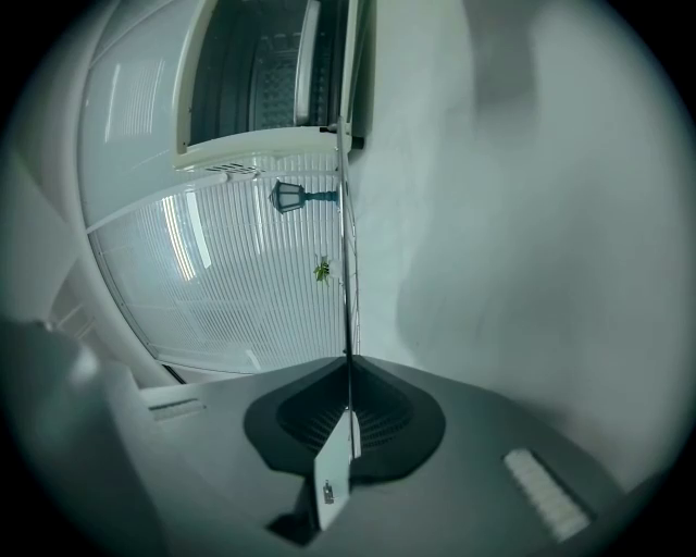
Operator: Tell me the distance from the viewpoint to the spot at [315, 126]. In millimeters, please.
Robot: 154 millimeters
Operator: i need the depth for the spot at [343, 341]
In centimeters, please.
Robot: 81.5 centimeters
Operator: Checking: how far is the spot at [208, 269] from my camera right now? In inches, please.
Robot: 21.1 inches
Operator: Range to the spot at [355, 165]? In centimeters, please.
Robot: 25.7 centimeters
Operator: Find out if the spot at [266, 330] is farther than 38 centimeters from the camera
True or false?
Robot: true
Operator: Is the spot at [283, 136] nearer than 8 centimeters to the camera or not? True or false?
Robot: false
